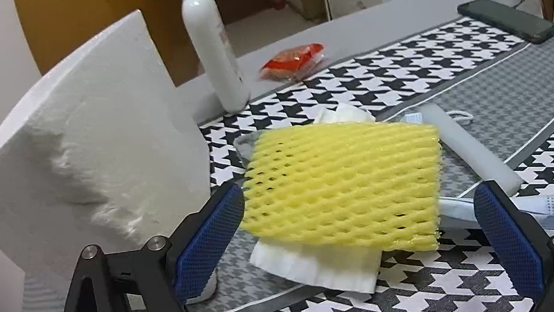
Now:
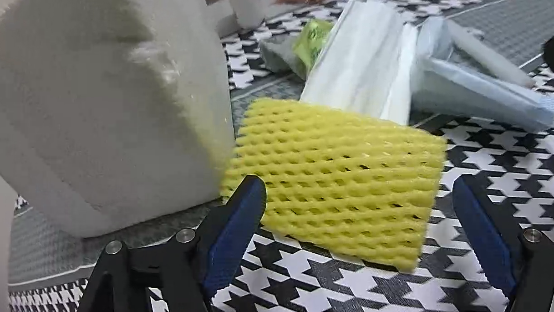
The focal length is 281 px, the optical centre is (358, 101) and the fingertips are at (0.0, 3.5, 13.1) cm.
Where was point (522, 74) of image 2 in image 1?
[511, 172]
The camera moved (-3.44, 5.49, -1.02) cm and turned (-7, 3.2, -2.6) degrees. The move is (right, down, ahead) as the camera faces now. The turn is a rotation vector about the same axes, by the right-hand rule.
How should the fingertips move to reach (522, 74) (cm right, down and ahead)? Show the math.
Match in image 1: (511, 172)
Lens distortion: too large to triangulate
Depth: about 19.4 cm
Right of the camera: about 13.0 cm
Down from the camera: about -2.1 cm
Offset = (right, down, depth) - fingertips = (13.0, -2.1, 19.4) - (0.0, 3.5, 13.1) = (13.0, -5.6, 6.3) cm
Would closing now pinch that exact spot? no
